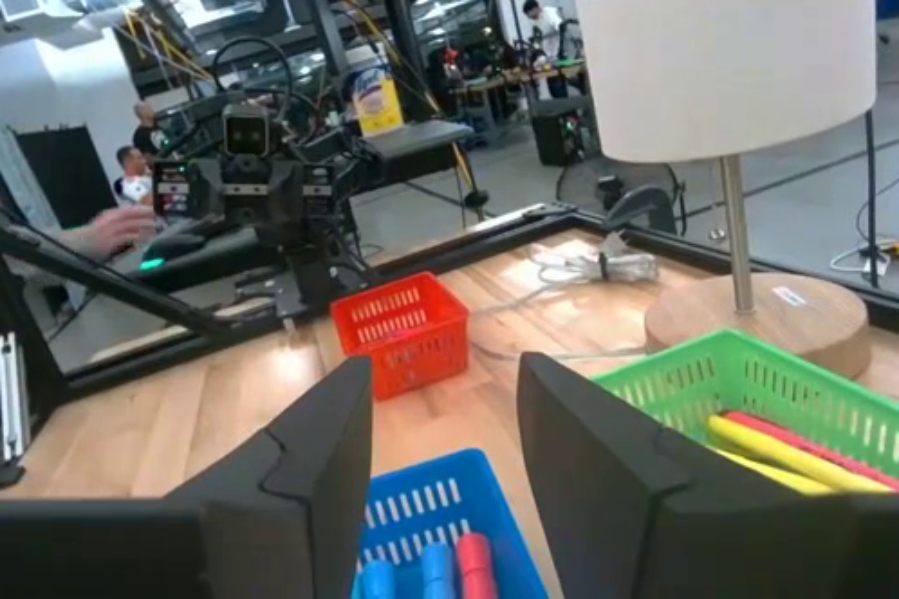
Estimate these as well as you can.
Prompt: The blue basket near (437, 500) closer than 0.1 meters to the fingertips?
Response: no

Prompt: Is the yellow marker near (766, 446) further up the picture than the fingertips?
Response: no

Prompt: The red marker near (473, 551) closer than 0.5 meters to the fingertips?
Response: yes

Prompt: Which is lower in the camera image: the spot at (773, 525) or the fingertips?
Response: the spot at (773, 525)

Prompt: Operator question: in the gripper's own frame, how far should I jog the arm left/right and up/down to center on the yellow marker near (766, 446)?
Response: right by 0.187 meters, down by 0.136 meters

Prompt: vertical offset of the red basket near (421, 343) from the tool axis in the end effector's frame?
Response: down by 0.174 meters

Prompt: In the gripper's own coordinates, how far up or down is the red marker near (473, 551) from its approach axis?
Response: down by 0.187 meters

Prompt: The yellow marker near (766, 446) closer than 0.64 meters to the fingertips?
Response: yes

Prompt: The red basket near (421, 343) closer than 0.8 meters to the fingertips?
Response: yes

